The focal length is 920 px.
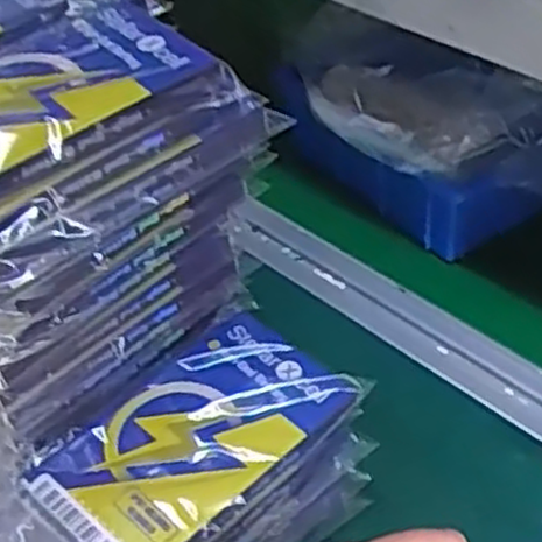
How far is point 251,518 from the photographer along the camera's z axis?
0.416m

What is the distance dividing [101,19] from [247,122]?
92 millimetres

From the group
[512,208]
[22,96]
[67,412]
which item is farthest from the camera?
[512,208]

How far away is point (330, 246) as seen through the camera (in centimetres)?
64.2

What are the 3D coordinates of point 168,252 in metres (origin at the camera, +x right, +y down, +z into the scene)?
(-0.047, -0.008, 0.421)

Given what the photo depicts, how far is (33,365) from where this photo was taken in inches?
15.13

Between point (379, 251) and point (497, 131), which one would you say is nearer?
point (497, 131)

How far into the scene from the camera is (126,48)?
403mm

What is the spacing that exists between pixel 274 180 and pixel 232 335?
0.227 meters

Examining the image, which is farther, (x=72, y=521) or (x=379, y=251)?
(x=379, y=251)

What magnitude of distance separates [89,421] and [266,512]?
0.305 feet

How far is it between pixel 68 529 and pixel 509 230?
1.195 ft

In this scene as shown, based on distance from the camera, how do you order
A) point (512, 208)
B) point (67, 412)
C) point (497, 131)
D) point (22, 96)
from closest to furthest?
point (22, 96)
point (67, 412)
point (497, 131)
point (512, 208)

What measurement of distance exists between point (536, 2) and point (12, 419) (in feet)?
0.948

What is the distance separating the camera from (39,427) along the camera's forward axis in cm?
40.5

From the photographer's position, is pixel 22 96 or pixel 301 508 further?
pixel 301 508

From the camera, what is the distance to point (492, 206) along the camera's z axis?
0.590 meters

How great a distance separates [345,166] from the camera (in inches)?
24.88

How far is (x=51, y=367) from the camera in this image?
0.396 m

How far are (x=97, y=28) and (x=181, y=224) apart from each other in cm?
9.5

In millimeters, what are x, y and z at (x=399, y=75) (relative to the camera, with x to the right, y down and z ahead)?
(78, -119, 568)

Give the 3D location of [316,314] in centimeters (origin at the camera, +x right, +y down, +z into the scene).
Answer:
(2.9, 2.8, 58.3)

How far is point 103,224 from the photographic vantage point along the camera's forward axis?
0.378 metres
